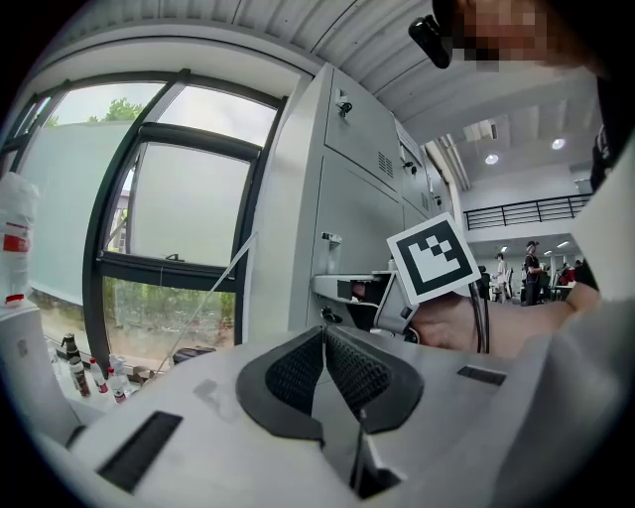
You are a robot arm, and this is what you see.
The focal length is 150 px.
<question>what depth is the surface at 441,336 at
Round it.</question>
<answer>0.11 m</answer>
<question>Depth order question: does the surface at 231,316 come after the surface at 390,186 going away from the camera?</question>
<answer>Yes</answer>
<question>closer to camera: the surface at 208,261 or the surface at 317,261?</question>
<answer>The surface at 317,261</answer>
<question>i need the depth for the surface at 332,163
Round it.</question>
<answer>0.26 m</answer>
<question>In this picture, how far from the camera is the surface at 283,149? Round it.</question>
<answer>0.43 m</answer>
